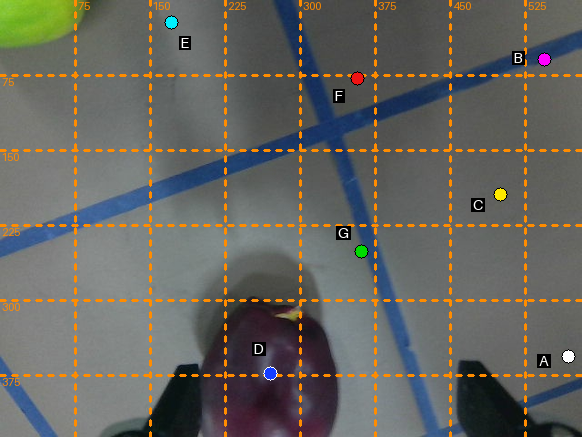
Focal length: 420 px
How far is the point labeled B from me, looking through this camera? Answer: 23.2 cm
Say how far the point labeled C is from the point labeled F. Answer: 11.2 cm
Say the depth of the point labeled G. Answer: 25.6 cm
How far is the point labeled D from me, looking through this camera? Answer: 21.8 cm
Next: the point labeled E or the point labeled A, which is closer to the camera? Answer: the point labeled E
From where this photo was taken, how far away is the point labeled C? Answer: 25.4 cm
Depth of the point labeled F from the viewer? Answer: 22.6 cm
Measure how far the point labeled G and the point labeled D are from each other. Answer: 8.9 cm
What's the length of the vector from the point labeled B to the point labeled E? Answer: 20.1 cm
